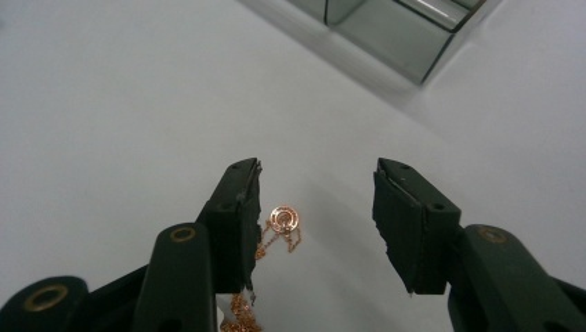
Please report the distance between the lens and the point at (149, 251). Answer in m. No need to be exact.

0.14 metres.

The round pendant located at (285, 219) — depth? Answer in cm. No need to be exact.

14 centimetres.

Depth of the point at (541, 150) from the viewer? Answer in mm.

147 millimetres.

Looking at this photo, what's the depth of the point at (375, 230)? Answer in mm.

136 millimetres.

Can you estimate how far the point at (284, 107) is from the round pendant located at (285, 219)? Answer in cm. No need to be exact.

6 centimetres.

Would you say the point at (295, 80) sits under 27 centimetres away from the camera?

Yes.

